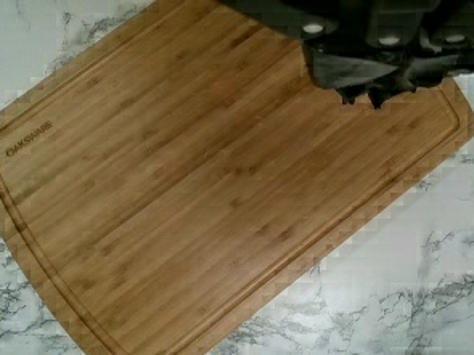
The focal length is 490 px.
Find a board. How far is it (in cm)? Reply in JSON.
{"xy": [193, 185], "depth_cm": 45.2}
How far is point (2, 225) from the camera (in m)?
0.451
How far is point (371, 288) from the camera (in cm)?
45.0
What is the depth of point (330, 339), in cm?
44.3
